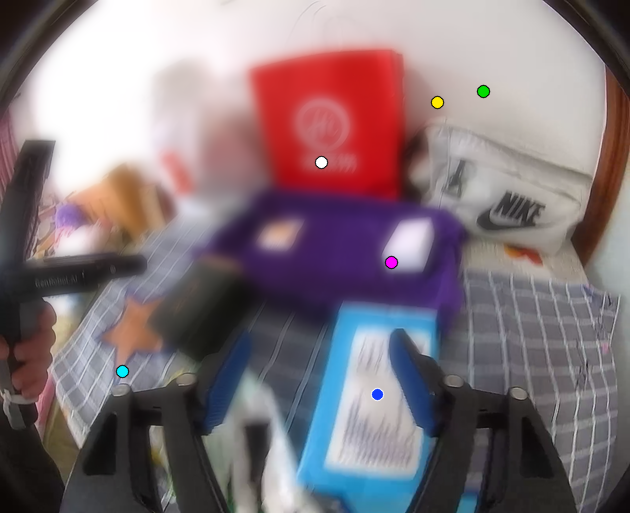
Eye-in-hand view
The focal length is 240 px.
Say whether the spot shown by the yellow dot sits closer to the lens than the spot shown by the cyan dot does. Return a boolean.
false
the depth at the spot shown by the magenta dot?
29.3 cm
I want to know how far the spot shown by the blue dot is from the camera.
15.6 cm
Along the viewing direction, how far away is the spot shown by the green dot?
26.8 cm
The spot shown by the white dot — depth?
37.1 cm
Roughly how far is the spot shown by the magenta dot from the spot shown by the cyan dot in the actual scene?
40.2 cm
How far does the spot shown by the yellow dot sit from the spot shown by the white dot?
24.7 cm
